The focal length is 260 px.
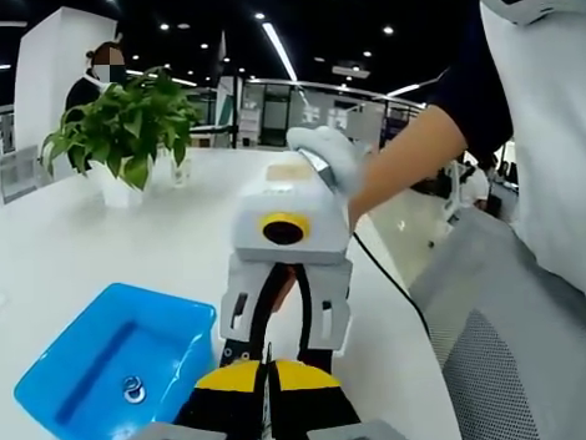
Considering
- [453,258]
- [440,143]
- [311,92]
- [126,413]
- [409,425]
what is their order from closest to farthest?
1. [126,413]
2. [409,425]
3. [440,143]
4. [453,258]
5. [311,92]

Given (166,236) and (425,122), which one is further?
(166,236)

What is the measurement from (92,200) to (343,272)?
2.404ft

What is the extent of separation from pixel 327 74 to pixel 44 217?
589.1 cm

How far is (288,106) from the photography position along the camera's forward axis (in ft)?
17.582

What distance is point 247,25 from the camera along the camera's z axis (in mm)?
3380

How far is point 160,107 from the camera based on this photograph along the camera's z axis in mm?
477

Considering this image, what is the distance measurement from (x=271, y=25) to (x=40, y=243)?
169.61 inches

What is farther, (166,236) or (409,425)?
(166,236)

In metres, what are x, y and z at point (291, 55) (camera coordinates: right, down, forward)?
(0.051, -3.333, 4.583)

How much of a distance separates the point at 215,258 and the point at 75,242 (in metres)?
0.288

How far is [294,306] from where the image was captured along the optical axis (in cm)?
31.3

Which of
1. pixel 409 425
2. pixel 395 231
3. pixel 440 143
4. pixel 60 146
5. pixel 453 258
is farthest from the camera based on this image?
pixel 395 231

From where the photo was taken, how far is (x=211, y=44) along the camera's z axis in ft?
12.729

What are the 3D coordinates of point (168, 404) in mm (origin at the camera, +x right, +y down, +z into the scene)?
(-79, 121, 127)

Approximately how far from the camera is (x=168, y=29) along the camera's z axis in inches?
121.24

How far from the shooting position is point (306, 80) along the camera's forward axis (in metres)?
5.346

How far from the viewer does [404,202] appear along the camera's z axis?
432.5cm

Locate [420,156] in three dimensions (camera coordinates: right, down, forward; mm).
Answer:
(136, -69, 250)

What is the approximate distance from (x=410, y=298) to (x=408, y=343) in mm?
99

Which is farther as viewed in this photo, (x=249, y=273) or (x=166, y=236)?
(x=166, y=236)

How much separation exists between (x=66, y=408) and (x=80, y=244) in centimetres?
34.3

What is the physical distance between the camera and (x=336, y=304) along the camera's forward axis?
0.166 metres
